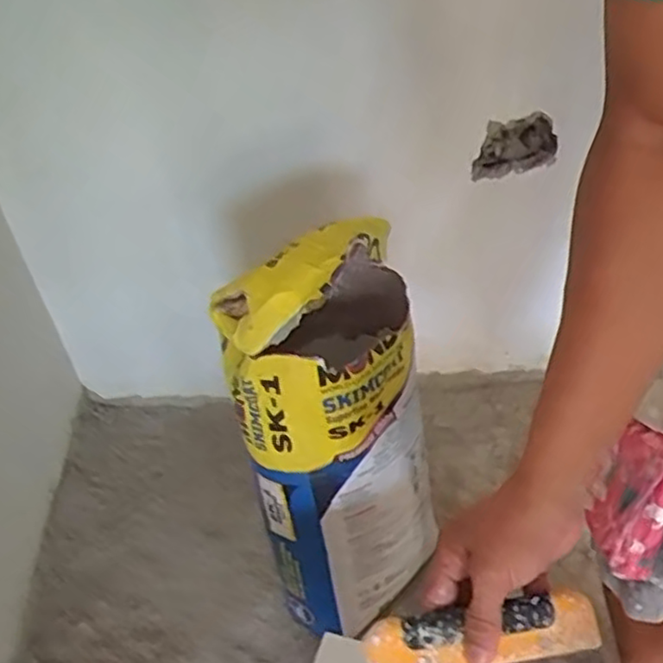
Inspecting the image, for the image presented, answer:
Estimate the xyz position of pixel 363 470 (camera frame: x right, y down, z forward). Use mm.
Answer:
(39, 170, 841)

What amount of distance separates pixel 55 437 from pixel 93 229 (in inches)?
20.60

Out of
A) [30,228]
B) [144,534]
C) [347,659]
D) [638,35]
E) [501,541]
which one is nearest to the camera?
[638,35]

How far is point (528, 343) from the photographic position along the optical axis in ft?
4.287

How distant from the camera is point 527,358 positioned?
57.81 inches

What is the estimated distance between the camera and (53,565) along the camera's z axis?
115.3 centimetres

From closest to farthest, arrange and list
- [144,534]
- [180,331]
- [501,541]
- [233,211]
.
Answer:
[501,541] < [233,211] < [144,534] < [180,331]

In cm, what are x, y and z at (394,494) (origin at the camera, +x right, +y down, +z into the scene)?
(8.3, 21.5, 90.6)

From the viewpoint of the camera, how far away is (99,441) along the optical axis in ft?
4.418

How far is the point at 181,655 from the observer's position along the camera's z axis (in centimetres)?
102.1

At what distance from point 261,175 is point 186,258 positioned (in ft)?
1.150

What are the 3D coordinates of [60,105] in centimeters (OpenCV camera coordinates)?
(-27.8, -23.2, 70.4)

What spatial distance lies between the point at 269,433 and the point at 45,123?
400 millimetres

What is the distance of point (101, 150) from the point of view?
2.876 feet

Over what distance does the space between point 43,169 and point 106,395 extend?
767 mm

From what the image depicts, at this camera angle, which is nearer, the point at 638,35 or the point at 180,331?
the point at 638,35

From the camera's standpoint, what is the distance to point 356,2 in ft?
3.214

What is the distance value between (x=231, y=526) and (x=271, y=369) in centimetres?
51.7

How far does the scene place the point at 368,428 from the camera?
814 millimetres

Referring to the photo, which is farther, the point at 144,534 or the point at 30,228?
the point at 144,534

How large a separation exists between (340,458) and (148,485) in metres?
0.618

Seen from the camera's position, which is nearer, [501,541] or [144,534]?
[501,541]

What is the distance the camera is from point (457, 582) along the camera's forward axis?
457 mm
